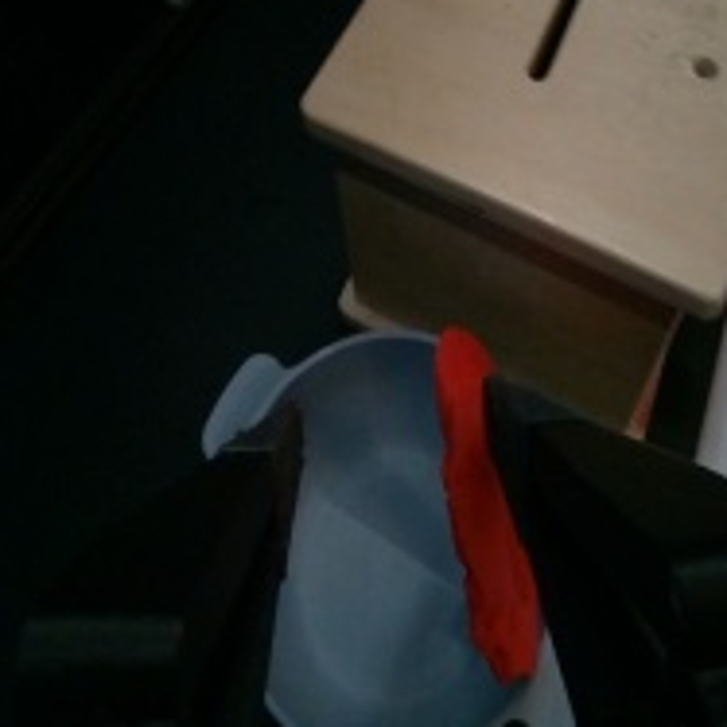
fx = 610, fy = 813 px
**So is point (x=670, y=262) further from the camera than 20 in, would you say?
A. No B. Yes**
A. No

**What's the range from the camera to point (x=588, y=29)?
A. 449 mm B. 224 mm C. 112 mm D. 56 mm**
B. 224 mm

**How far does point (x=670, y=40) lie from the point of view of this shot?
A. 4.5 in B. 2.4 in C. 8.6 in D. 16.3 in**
C. 8.6 in

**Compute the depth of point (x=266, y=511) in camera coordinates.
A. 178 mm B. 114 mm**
B. 114 mm

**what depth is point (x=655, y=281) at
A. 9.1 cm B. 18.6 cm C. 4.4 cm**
B. 18.6 cm

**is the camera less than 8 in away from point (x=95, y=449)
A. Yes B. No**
B. No

